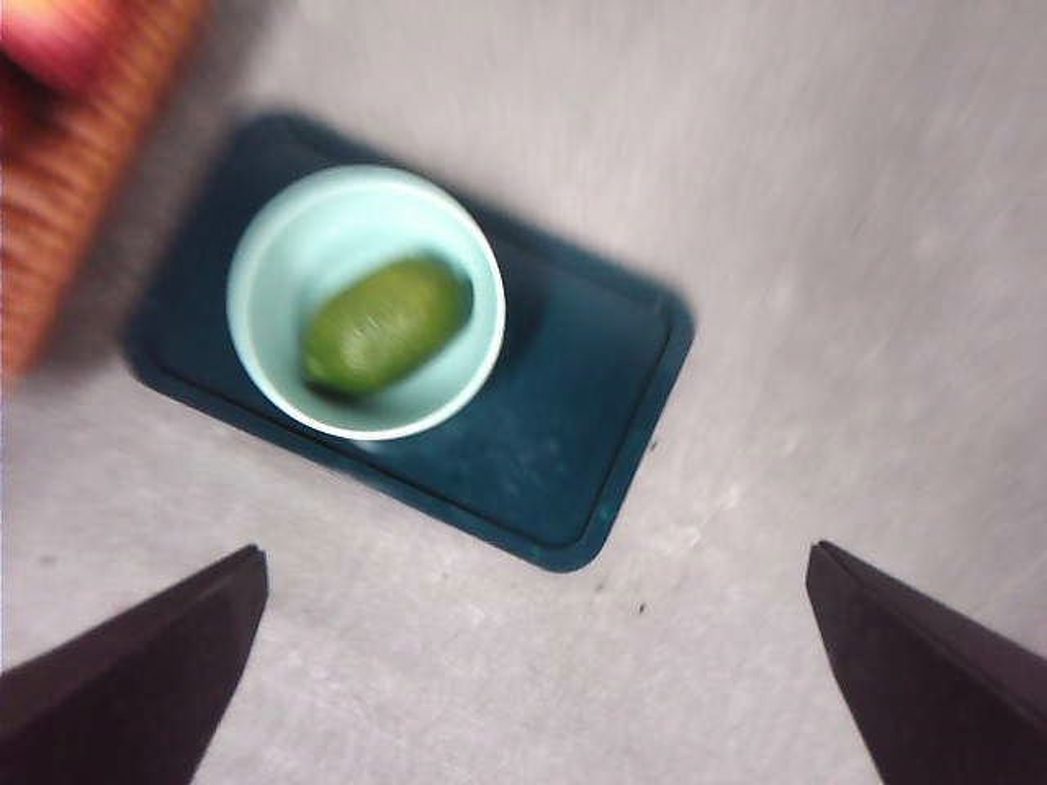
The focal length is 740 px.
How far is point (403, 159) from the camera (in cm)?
40.0
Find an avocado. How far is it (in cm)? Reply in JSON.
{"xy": [386, 324], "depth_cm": 33.4}
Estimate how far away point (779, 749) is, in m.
0.38
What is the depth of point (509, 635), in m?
0.38
